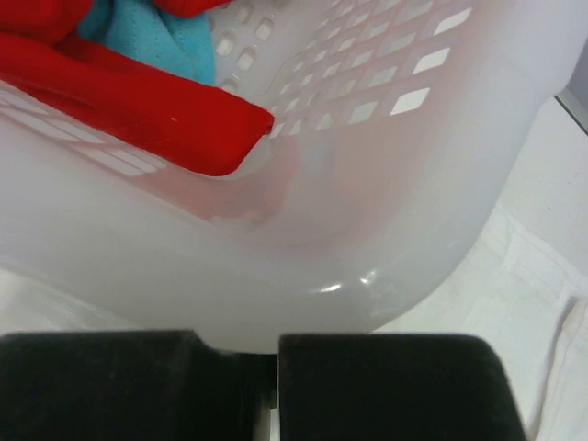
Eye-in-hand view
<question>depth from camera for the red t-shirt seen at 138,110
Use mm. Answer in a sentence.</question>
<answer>The red t-shirt seen at 138,110 appears at a camera distance of 77 mm.</answer>
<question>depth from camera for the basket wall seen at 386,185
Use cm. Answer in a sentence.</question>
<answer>Along the camera's viewing axis, the basket wall seen at 386,185 is 5.9 cm out.</answer>
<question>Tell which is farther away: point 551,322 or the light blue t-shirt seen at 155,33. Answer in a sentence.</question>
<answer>Of point 551,322 and the light blue t-shirt seen at 155,33, the one farther from the camera is point 551,322.</answer>
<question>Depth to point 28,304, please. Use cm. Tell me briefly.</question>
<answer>The range from the camera to point 28,304 is 12.6 cm.</answer>
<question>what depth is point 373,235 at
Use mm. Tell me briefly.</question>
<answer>The camera is separated from point 373,235 by 52 mm.</answer>
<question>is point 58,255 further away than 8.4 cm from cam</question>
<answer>No</answer>
